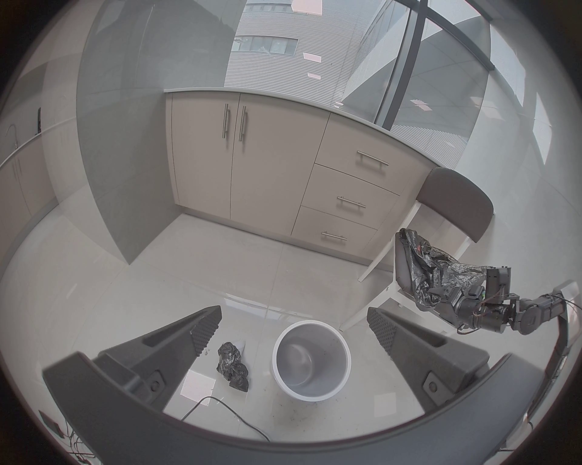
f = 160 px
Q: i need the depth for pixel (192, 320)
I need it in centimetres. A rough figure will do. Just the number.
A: 7
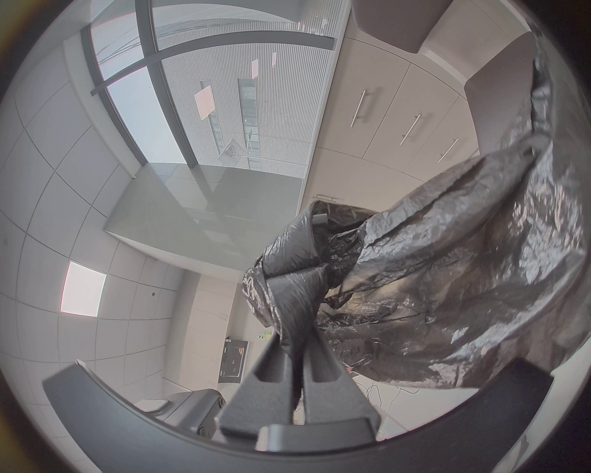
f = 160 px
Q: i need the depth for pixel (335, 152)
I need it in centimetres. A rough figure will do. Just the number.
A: 66
